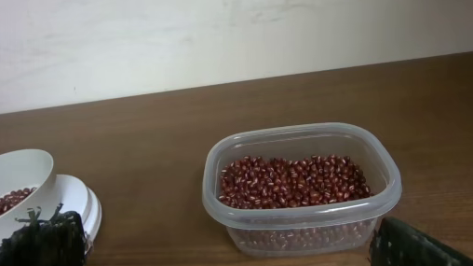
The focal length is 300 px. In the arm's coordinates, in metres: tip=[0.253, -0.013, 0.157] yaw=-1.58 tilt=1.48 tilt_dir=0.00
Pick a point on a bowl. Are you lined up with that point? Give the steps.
Bowl: pixel (17, 170)
Going straight down, the gripper lands: below the image
Error right in the image ~ -0.259 m
Error up in the image ~ 0.194 m
Image right, in the arm's axes = (cos(yaw), sin(yaw)) = (cos(-1.58), sin(-1.58)) = (-0.009, -1.000)
Image up, in the arm's axes = (-sin(yaw), cos(yaw)) = (1.000, -0.009)
Move = error right * image right + error up * image up = -0.259 * (-0.009, -1.000) + 0.194 * (1.000, -0.009) = (0.196, 0.257) m
New position = tip + move = (0.253, -0.013) + (0.196, 0.257) = (0.449, 0.244) m
Length of the move = sqrt(0.196**2 + 0.257**2) = 0.323 m
Lined up (within 0.02 m)? 0.323 >= 0.02, so no
